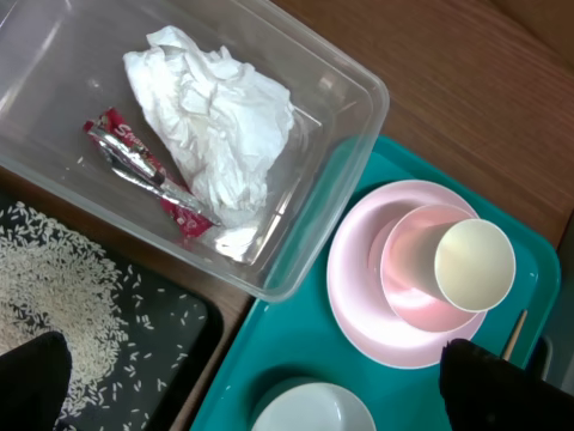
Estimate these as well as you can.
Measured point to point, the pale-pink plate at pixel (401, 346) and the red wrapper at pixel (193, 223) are 24.5 cm apart.
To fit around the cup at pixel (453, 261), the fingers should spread 7.0 cm.
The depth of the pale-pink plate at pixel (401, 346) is 39.5 cm.
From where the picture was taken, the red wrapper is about 34.3 cm away.
